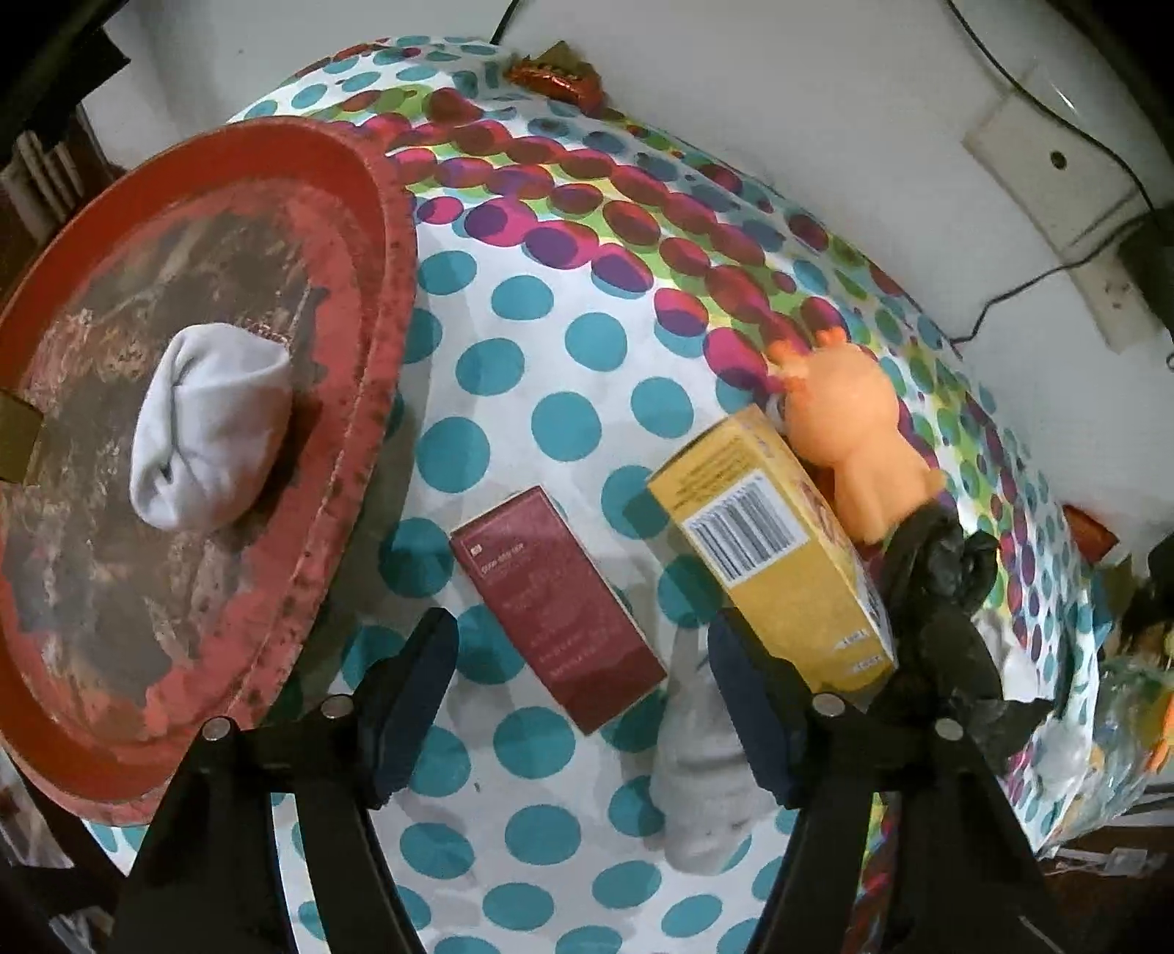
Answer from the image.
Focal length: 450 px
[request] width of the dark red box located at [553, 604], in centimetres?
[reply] about 2.8 centimetres
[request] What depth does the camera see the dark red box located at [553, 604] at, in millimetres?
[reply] about 108 millimetres
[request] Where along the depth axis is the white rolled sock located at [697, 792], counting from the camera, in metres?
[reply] about 0.104 metres
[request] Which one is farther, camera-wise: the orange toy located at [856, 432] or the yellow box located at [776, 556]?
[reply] the orange toy
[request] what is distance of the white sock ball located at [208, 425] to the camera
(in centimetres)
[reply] about 8.7 centimetres
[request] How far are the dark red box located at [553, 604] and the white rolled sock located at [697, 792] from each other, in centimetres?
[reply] about 6.8 centimetres
